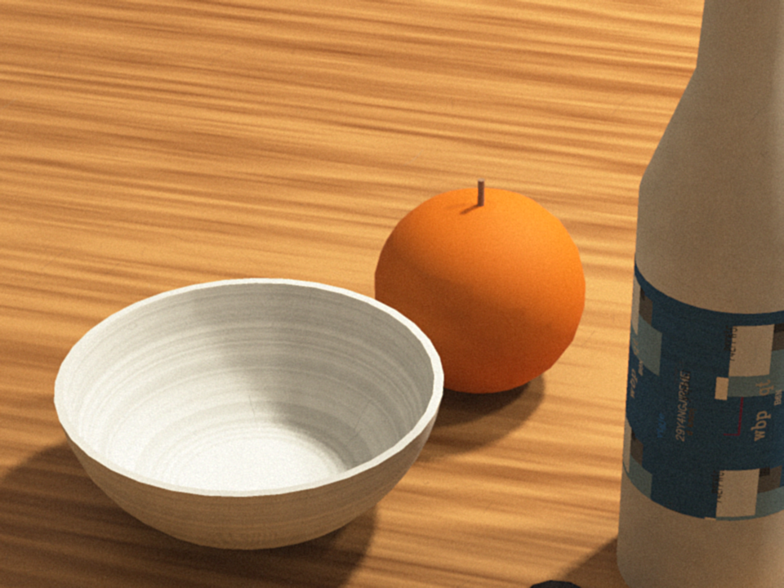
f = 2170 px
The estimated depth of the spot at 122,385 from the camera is 755 mm.
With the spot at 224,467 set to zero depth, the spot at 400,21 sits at 321 mm.
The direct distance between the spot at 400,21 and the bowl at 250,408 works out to 351 mm.
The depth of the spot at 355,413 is 762 mm.
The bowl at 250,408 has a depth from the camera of 773 mm.
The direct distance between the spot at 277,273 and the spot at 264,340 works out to 94 mm.
